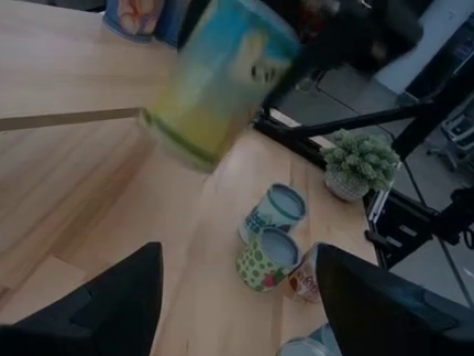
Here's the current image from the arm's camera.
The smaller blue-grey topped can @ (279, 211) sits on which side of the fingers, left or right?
right
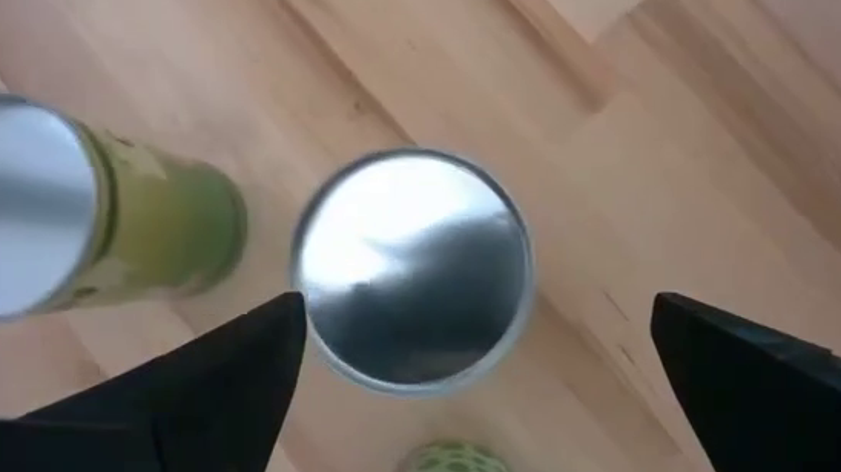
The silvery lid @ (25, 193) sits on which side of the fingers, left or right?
left
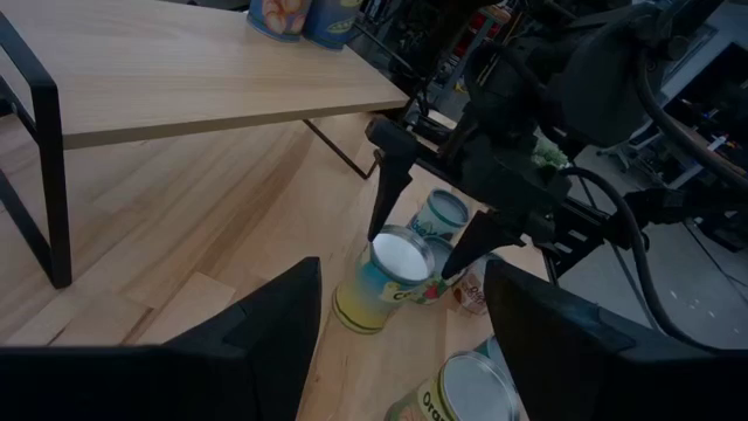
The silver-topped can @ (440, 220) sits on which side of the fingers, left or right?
right
